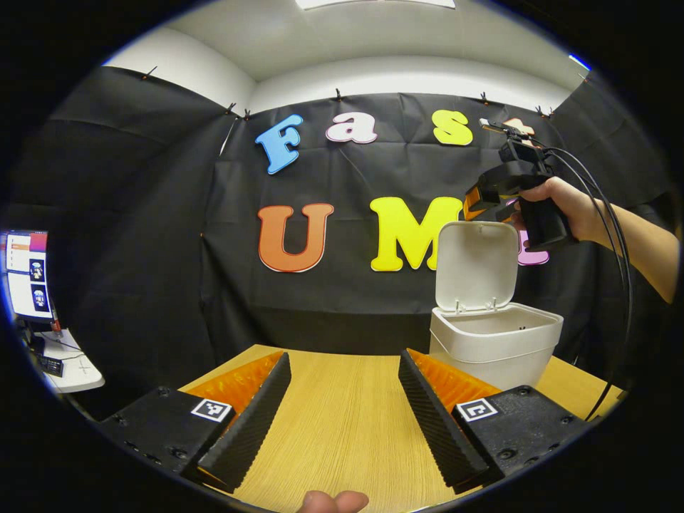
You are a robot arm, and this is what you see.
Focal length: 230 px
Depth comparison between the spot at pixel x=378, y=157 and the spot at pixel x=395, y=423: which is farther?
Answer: the spot at pixel x=378, y=157
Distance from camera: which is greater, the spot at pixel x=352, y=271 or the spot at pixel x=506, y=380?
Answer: the spot at pixel x=352, y=271
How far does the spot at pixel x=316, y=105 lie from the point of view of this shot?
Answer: approx. 95.4 cm
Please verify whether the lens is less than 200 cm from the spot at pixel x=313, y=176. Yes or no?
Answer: yes
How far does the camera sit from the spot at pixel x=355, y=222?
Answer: approx. 86.6 cm
